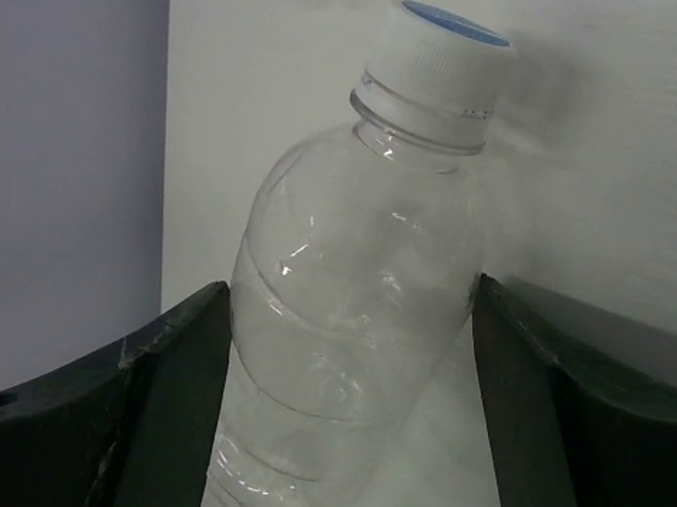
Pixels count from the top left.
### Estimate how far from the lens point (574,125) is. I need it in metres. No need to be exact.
Its depth is about 0.12 m.

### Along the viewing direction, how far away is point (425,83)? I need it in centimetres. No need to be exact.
Maybe 11 cm.

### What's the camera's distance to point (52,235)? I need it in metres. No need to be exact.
The depth is 0.41 m.

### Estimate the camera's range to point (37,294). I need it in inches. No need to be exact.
Looks like 17 in.

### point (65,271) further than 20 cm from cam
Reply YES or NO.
YES

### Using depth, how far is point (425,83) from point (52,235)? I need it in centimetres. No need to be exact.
Close to 37 cm.

